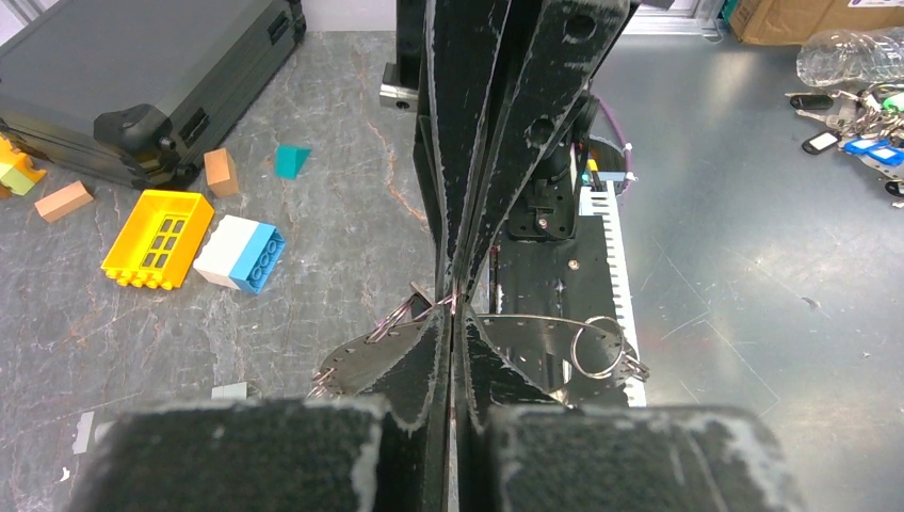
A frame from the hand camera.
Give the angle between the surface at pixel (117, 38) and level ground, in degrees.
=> 8°
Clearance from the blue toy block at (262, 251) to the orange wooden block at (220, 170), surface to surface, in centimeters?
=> 9 cm
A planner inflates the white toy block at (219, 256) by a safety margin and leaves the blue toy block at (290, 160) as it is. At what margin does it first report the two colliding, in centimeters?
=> 9 cm
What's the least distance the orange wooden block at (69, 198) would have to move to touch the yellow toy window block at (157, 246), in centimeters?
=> 8 cm
